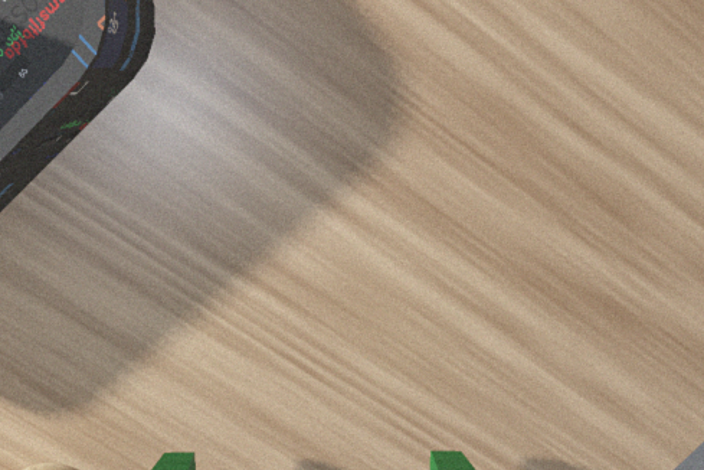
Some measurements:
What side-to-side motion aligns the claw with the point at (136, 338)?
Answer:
51 mm to the left.
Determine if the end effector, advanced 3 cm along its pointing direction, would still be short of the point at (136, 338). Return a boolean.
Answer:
False
